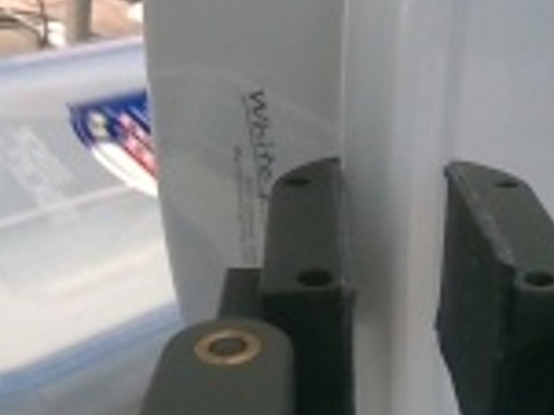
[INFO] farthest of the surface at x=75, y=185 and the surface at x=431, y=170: surface at x=75, y=185
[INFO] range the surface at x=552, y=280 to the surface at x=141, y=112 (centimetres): 18.3
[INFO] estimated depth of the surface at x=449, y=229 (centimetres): 11.3
